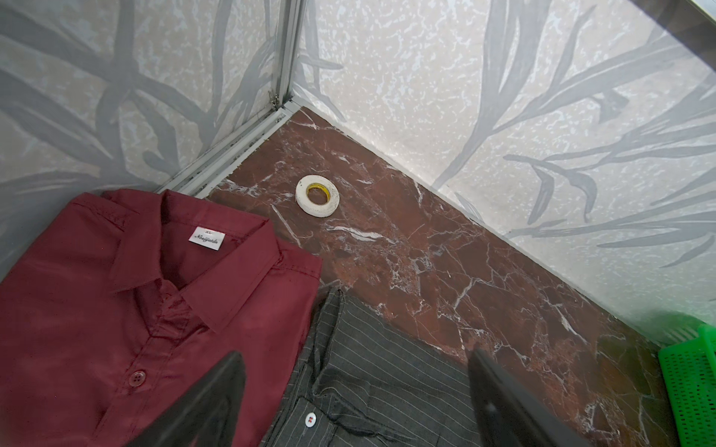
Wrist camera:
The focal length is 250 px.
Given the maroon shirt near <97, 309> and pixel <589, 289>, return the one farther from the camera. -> Pixel <589, 289>
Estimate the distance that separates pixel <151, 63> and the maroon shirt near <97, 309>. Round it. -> 25 cm
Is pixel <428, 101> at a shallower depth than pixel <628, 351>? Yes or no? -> Yes
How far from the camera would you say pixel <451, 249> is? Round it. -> 49 cm
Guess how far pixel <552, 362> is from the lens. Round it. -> 45 cm
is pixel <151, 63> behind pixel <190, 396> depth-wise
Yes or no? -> Yes
